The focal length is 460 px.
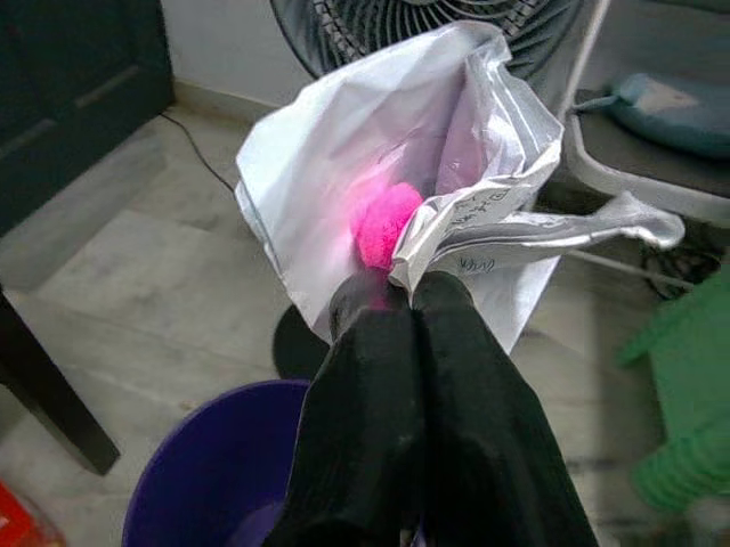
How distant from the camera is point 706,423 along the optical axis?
0.693 meters

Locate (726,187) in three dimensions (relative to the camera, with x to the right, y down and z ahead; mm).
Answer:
(571, -136, 726)

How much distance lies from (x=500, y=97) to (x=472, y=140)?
0.066ft

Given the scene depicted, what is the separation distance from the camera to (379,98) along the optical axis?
0.122 metres

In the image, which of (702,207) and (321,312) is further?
(702,207)

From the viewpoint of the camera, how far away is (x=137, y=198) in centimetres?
107.3

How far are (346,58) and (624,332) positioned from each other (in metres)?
0.873

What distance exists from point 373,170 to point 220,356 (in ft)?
2.577

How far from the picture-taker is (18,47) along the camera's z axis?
86.9cm

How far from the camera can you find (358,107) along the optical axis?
12.0cm

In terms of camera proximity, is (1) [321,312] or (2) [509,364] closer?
(2) [509,364]

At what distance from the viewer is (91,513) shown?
2.161 feet

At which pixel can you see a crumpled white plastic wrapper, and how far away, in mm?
[434,170], 126 mm

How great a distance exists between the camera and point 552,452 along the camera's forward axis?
0.197 ft

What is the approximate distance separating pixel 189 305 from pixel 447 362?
907mm

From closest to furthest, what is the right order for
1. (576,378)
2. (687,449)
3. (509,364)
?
(509,364) < (687,449) < (576,378)

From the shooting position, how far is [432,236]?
0.088 m

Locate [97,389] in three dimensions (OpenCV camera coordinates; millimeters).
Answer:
(-455, 197, 786)
